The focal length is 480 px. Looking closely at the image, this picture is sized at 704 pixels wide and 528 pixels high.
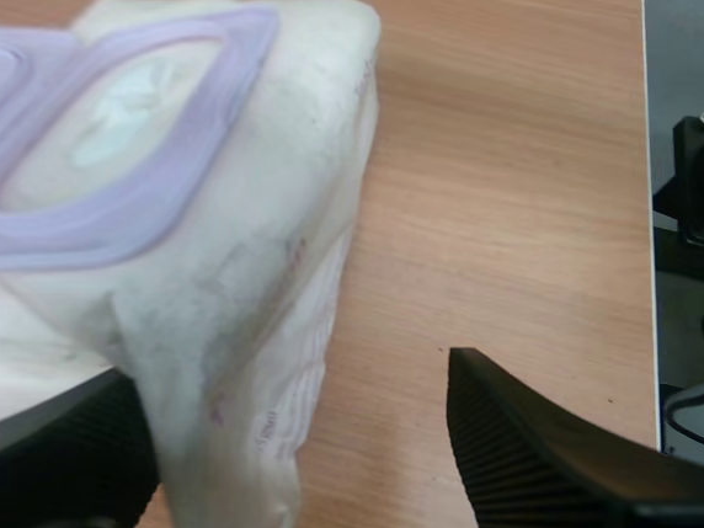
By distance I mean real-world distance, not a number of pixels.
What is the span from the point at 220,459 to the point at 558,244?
0.162 metres

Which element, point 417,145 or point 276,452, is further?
point 417,145

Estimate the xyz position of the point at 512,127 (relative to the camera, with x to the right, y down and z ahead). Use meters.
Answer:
(0.079, -0.067, 0.235)

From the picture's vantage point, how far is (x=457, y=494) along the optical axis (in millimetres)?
154

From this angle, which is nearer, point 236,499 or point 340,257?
point 236,499

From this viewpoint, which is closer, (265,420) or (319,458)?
(265,420)

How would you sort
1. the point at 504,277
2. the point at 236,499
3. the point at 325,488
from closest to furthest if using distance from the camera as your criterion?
the point at 236,499, the point at 325,488, the point at 504,277

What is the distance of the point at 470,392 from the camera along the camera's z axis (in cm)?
9.8

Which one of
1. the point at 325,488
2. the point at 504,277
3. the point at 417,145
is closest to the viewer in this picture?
the point at 325,488

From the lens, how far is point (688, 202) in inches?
10.18

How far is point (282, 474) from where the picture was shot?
0.434ft

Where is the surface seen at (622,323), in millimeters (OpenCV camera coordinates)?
(111, 24, 192)

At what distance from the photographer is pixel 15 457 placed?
6.4 centimetres

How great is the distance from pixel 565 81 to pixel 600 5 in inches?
3.02

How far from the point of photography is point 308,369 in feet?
0.479

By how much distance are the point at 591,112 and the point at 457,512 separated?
205 mm

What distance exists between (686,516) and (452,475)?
12.0 centimetres

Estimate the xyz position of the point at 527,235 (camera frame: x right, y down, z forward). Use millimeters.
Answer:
(76, -12, 206)

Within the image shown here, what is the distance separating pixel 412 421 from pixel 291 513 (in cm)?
5.0

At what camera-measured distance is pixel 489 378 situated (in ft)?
0.297

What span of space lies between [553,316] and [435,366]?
0.055 meters

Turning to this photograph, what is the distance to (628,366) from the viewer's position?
18.4 centimetres

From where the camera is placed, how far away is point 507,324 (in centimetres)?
18.6
